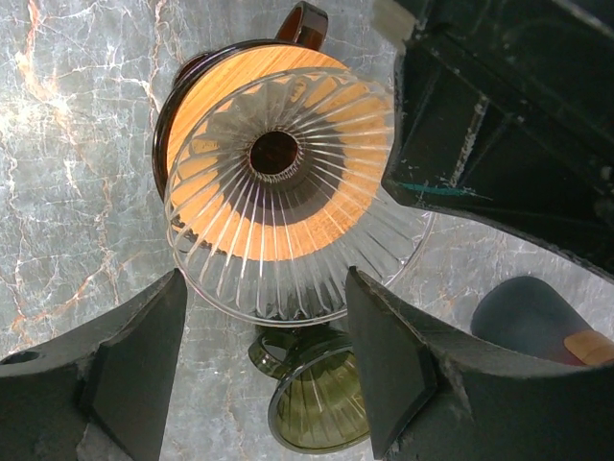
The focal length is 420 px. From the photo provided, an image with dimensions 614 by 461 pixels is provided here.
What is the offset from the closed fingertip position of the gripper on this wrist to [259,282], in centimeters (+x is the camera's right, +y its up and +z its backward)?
(-0.7, -0.7, -4.3)

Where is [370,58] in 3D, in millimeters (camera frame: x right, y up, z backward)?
(41, 114, -279)

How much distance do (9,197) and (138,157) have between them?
0.082 m

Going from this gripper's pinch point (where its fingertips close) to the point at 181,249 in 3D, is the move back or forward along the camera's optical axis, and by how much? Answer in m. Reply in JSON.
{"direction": "forward", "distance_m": 0.030}

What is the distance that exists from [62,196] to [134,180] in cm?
4.6

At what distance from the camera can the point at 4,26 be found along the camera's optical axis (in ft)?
0.670

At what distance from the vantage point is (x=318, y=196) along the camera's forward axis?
0.662 ft

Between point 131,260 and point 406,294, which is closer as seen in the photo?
point 131,260

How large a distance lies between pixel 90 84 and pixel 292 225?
0.147 meters

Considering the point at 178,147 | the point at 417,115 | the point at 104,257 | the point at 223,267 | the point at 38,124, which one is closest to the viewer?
the point at 417,115

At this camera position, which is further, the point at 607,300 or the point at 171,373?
the point at 607,300

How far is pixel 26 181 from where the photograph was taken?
239 millimetres

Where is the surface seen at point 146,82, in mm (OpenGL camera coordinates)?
(-96, 88, -239)

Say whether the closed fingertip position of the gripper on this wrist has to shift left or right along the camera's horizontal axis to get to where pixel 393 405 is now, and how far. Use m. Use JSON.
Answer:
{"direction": "right", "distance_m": 0.034}

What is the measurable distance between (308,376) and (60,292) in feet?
0.671

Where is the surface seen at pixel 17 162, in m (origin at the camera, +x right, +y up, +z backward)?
(-0.174, 0.041, -0.233)

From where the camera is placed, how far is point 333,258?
0.201 metres

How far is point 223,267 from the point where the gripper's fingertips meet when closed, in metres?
0.045

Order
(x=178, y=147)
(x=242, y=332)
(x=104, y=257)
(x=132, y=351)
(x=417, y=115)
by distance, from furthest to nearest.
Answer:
(x=242, y=332) > (x=104, y=257) > (x=178, y=147) > (x=417, y=115) > (x=132, y=351)

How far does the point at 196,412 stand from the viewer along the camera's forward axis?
366 mm

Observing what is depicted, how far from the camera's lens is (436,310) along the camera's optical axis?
16.01 inches

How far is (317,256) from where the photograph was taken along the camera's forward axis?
0.657ft

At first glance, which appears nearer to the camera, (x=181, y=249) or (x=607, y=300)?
(x=181, y=249)

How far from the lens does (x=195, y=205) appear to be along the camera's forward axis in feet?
0.584

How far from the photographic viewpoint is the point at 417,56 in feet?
0.317

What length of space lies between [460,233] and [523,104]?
315 millimetres

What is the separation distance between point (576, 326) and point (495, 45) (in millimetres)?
377
